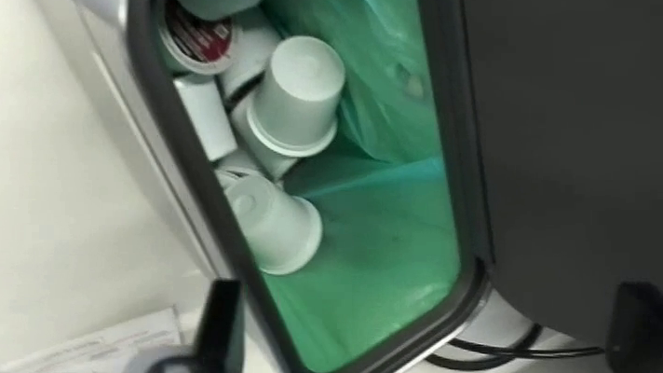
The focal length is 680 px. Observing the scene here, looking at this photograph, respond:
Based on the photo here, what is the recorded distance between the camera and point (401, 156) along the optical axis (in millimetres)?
334

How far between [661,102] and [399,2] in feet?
0.33

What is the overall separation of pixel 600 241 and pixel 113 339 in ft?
1.17

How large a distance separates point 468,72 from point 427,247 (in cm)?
11.5

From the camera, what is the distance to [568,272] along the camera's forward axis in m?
0.30

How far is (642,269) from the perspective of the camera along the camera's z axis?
0.904 feet

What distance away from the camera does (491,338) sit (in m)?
0.64

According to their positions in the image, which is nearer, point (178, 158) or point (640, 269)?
point (178, 158)

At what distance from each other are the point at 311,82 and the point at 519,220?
4.63 inches

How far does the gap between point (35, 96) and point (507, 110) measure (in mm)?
272

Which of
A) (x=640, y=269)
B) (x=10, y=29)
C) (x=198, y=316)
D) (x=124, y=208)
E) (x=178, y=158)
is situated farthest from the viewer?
(x=198, y=316)

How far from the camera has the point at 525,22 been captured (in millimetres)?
236

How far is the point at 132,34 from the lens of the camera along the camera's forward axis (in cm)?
19.5

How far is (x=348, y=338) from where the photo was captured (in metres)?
0.35

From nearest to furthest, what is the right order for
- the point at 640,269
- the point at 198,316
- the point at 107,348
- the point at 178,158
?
the point at 178,158, the point at 640,269, the point at 107,348, the point at 198,316

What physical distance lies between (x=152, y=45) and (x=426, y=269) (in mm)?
207

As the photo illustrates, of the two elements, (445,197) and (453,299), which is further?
(453,299)

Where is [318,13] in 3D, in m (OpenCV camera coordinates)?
(-0.006, -0.082, 0.332)

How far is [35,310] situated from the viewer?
453 millimetres

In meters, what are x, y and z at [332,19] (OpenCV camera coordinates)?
(0.000, -0.076, 0.321)

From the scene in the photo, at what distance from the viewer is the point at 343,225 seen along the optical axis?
0.39 m

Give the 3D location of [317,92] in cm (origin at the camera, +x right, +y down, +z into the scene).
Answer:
(-0.7, -4.5, 33.5)

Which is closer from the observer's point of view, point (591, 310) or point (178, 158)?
point (178, 158)
